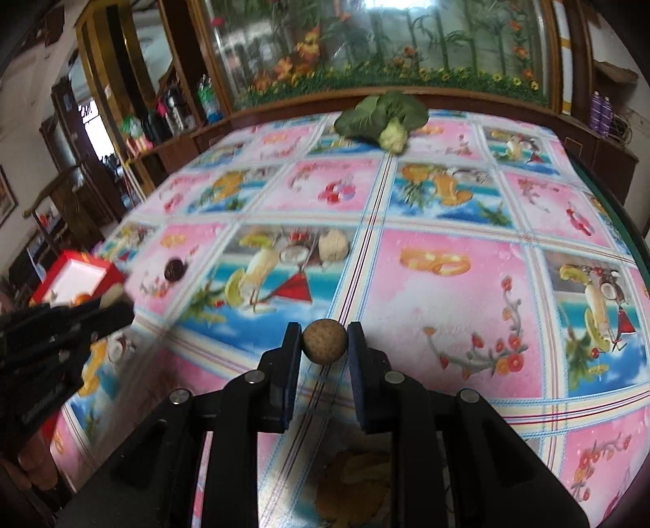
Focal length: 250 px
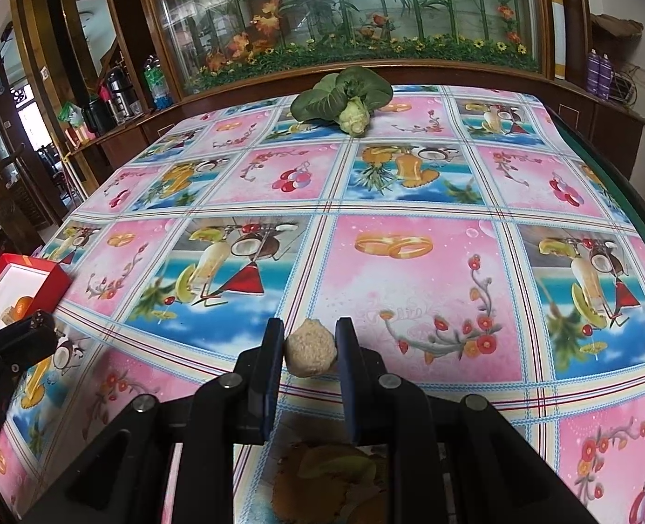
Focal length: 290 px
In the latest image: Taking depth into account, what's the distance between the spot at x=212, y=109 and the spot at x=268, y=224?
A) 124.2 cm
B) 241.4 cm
A) 124.2 cm
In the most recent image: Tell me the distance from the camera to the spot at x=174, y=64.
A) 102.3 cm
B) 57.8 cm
A) 102.3 cm
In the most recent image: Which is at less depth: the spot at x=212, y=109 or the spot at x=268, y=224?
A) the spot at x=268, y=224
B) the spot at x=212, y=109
A) the spot at x=268, y=224
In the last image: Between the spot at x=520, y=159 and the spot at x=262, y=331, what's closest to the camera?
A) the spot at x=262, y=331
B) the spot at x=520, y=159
A) the spot at x=262, y=331
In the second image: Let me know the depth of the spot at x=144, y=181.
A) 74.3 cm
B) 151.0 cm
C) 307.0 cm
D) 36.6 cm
D) 36.6 cm
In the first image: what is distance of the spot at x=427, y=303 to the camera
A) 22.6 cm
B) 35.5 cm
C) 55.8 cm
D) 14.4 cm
D) 14.4 cm
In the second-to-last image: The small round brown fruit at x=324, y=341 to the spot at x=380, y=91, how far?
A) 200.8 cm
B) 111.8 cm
B) 111.8 cm
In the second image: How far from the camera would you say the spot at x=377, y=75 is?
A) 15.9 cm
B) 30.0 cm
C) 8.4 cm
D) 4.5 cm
B) 30.0 cm
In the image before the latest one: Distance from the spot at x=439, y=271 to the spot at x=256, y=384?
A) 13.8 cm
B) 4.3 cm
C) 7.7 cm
A) 13.8 cm
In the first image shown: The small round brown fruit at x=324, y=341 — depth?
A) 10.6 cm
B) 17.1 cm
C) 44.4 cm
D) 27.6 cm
A) 10.6 cm
